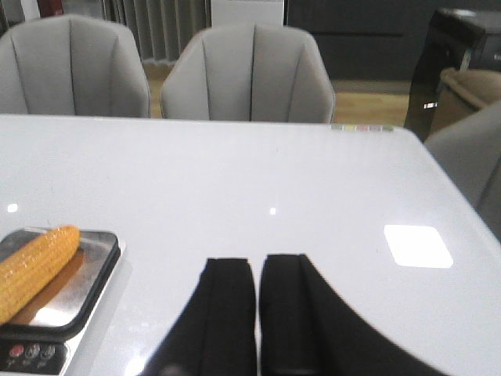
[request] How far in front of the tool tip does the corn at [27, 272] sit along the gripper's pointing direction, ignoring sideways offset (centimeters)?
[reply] about 22.0 centimeters
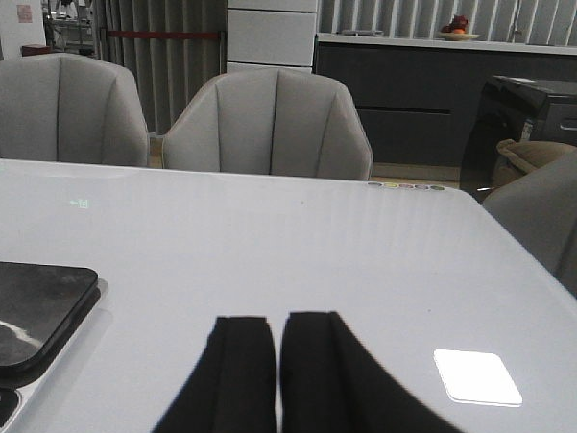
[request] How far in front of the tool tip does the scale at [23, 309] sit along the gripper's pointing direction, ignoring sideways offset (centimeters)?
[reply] about 24.0 centimeters
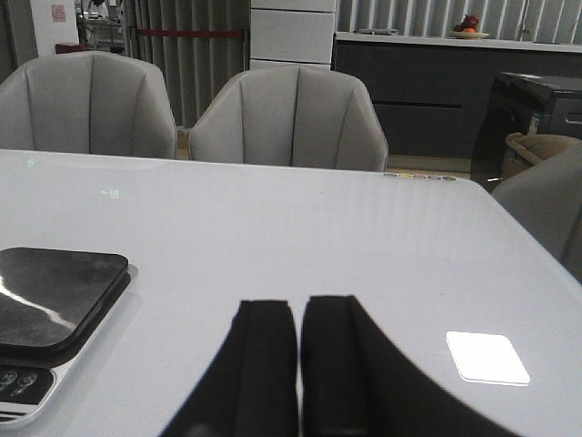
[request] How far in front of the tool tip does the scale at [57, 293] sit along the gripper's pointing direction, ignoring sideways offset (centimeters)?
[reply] about 24.1 centimeters
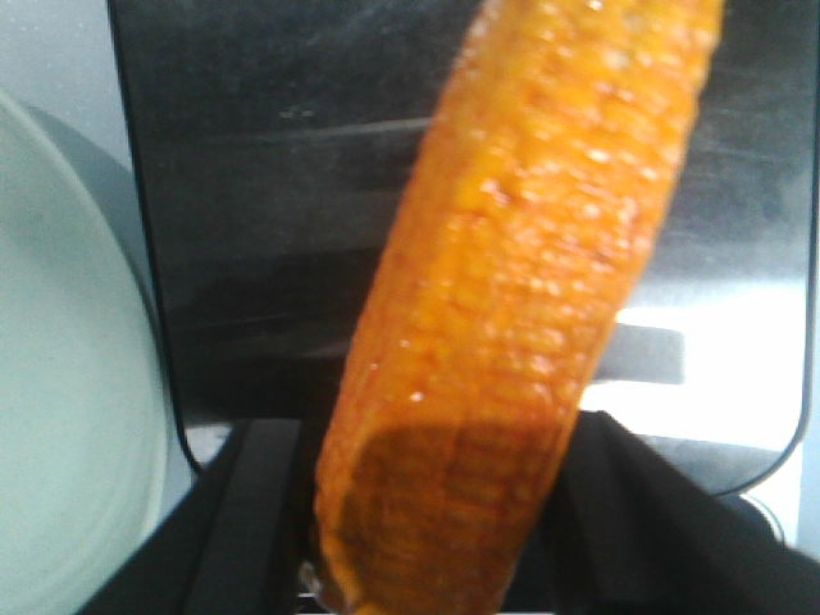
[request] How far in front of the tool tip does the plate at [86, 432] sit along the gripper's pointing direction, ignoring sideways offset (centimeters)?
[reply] about 5.4 centimeters
